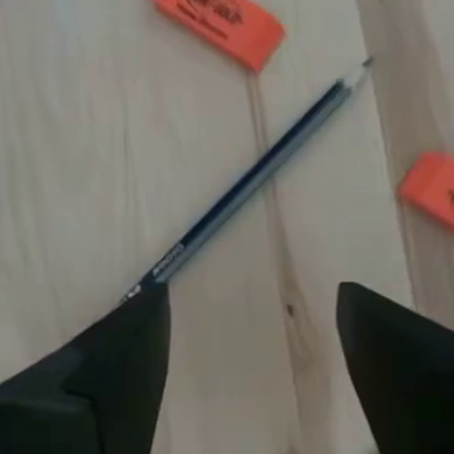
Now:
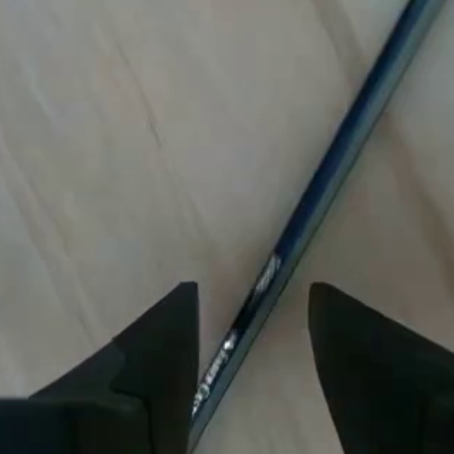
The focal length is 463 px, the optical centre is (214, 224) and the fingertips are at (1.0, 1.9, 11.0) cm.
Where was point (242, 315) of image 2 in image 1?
[148, 276]
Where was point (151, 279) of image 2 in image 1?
[92, 240]
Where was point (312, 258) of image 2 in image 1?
[205, 251]
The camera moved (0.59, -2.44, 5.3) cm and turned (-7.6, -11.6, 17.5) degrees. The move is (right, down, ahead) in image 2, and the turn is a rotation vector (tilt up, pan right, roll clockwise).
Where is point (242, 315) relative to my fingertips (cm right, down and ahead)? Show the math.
In image 1: (148, 276)
Lens distortion: small
With the camera's turn undone = (148, 276) rotated by (7.6, 11.6, -17.5) degrees = (250, 218)
Disparity in y = 218 − 315 = -97 px
Pixels from centre = 218 − 224 = -6 px
Depth = (focal length × move down − pixels from centre × move ahead) / disparity = (463 × (-2.44) − (-6) × 5.3) / (-97) = (-1129.72 − (-31.8)) / (-97) = -1097.92 / (-97) = 11.3 cm
Right of the camera = (x − centre x) × depth / focal length = (242 − 214) × 11.3 / 463 = 0.7 cm
Down from the camera = (y − centre y) × depth / focal length = (315 − 224) × 11.3 / 463 = 2.2 cm
Offset = (right, down, depth) − fingertips = (0.7, 2.2, 11.3) − (1.0, 1.9, 11.0) = (-0.3, 0.3, 0.3) cm
Would closing now pinch that exact spot? yes
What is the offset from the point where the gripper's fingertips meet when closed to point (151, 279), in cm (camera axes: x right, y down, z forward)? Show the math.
In image 1: (92, 240)
Lens distortion: small
With the camera's turn undone = (92, 240) rotated by (7.6, 11.6, -17.5) degrees = (188, 201)
Disparity in y = 201 − 279 = -78 px
Pixels from centre = 201 − 224 = -23 px
Depth = (focal length × move down − pixels from centre × move ahead) / disparity = (463 × (-2.44) − (-23) × 5.3) / (-78) = (-1129.72 − (-121.9)) / (-78) = -1007.82 / (-78) = 12.9 cm
Right of the camera = (x − centre x) × depth / focal length = (151 − 214) × 12.9 / 463 = -1.8 cm
Down from the camera = (y − centre y) × depth / focal length = (279 − 224) × 12.9 / 463 = 1.5 cm
Offset = (right, down, depth) − fingertips = (-1.8, 1.5, 12.9) − (1.0, 1.9, 11.0) = (-2.8, -0.4, 1.9) cm
Would closing now pinch that exact spot? no
